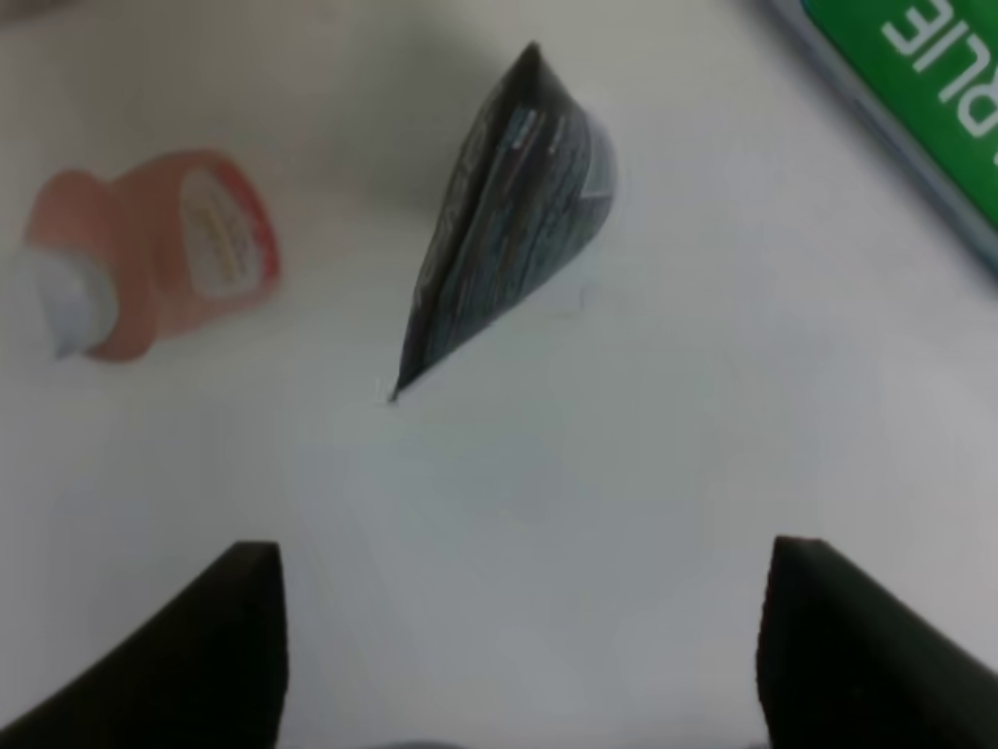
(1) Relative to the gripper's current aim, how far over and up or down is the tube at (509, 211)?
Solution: 0.1 cm to the left, 2.8 cm up
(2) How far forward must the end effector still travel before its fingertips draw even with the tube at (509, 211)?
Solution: approx. 11.3 cm
